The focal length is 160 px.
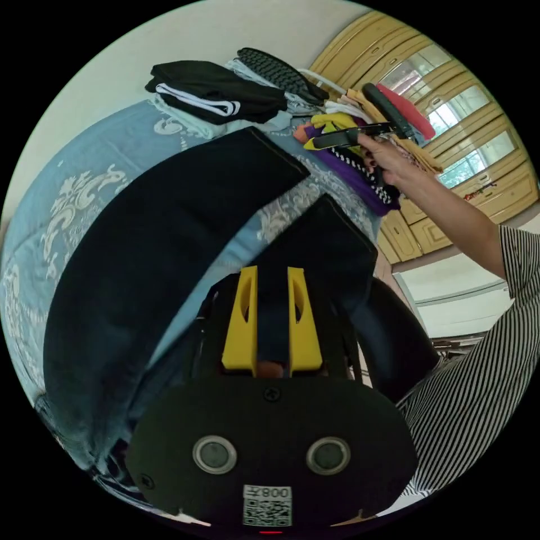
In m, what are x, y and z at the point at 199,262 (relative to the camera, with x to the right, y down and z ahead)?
(-0.129, -0.021, 0.262)

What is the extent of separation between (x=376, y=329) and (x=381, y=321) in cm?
2.9

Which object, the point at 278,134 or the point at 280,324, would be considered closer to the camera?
the point at 280,324

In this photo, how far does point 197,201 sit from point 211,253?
118mm

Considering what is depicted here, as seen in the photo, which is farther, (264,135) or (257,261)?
(264,135)

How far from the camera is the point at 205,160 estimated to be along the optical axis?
306 millimetres

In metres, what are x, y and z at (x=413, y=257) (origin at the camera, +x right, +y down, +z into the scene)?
(1.725, -0.207, 1.474)

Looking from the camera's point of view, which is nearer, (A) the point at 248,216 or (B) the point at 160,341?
(B) the point at 160,341

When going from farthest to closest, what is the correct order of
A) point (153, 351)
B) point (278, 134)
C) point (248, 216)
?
point (278, 134), point (248, 216), point (153, 351)

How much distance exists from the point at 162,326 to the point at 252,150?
478mm

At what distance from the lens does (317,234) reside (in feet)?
1.205

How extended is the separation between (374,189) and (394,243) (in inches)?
59.98

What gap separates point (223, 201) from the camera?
303mm

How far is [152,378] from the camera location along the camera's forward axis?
0.600 ft

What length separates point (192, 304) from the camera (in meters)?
0.243

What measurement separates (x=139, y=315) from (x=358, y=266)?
490 mm

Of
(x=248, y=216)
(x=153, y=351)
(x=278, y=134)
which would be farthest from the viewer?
(x=278, y=134)

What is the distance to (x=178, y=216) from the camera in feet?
0.853

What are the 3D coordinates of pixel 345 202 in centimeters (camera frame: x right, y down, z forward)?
(24.5, -24.3, 47.5)

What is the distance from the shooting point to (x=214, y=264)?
27.3 cm

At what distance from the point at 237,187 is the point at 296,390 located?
37.7 centimetres

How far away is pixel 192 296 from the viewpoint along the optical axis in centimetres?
24.6

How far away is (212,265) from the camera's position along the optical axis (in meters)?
0.271
